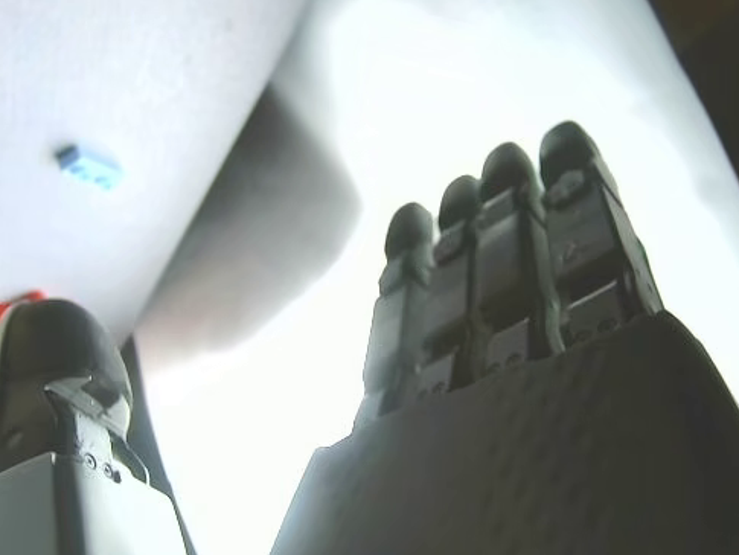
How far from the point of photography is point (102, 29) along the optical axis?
255 mm

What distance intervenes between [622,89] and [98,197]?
333 mm

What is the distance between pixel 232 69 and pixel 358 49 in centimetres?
7.8

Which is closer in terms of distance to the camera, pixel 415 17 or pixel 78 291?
pixel 415 17

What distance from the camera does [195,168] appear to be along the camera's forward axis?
1.289ft

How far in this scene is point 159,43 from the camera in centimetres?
27.8

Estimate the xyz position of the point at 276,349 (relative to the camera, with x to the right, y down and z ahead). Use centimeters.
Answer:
(-7.8, 6.2, 42.9)

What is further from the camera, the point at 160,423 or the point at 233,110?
the point at 160,423

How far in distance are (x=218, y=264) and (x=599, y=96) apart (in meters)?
0.343

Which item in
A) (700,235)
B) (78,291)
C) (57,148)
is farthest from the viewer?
(78,291)

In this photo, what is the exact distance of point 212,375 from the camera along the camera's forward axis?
19.54 inches

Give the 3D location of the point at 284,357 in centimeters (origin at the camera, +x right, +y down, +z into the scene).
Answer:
(-7.1, 6.7, 42.4)

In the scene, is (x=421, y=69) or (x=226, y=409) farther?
(x=226, y=409)

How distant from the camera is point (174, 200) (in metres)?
0.416

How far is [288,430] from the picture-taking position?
43.3 cm

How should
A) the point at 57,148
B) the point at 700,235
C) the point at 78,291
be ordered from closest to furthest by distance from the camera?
the point at 700,235, the point at 57,148, the point at 78,291

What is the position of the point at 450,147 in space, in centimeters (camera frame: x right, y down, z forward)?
(4.5, -7.2, 28.1)

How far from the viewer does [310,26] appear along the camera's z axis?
320 millimetres

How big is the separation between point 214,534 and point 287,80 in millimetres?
442

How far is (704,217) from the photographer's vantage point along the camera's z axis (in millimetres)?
214

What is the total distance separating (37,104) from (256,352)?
0.796 feet

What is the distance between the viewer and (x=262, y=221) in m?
0.411

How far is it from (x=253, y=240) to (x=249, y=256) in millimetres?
17
